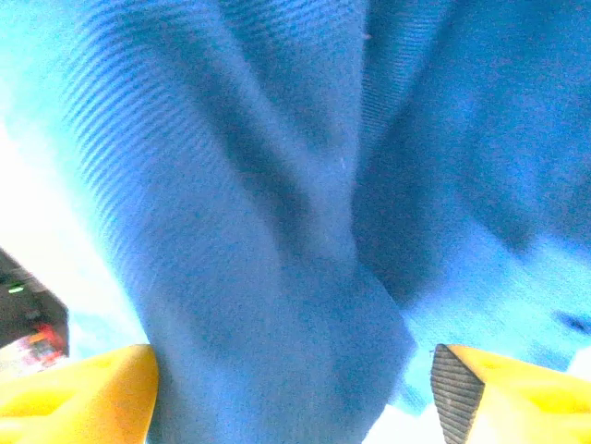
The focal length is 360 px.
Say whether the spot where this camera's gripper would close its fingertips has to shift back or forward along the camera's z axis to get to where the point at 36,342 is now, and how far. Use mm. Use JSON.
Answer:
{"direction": "forward", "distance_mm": 310}

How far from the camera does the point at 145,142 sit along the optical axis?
6.9 cm

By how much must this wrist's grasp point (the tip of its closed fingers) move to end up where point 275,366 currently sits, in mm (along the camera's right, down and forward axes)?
(-6, 3, 5)

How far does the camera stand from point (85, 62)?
2.42 inches

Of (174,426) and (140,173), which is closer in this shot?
(140,173)

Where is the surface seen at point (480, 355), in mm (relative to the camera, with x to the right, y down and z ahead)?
(43, 30, 83)

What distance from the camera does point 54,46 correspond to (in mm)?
60

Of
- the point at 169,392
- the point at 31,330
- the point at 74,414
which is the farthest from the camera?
the point at 31,330

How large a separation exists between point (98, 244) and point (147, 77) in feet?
0.114

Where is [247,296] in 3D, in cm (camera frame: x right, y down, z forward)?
(-1.2, 1.8, 9.2)

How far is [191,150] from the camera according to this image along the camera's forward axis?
76mm

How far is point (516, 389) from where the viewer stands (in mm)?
68

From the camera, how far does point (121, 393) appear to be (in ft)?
0.249

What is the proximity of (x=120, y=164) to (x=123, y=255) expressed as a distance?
0.062 feet

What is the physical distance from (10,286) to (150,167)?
0.410m

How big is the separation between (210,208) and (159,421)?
5.8 cm

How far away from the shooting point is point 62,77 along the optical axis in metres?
0.062

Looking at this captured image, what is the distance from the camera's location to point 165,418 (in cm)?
9.2

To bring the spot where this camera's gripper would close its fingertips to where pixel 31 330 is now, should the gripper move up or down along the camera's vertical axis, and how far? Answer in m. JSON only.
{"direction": "down", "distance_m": 0.077}

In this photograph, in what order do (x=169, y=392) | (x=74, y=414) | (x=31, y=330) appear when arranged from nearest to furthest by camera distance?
(x=74, y=414)
(x=169, y=392)
(x=31, y=330)

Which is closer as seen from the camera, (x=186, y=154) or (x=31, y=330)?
(x=186, y=154)

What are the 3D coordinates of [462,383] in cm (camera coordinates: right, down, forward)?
(3.7, 3.5, 8.0)

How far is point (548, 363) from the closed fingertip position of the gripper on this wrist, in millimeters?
113

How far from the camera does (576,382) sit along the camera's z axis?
0.070 m

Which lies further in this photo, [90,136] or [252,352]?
[252,352]

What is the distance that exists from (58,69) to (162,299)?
4.8 cm
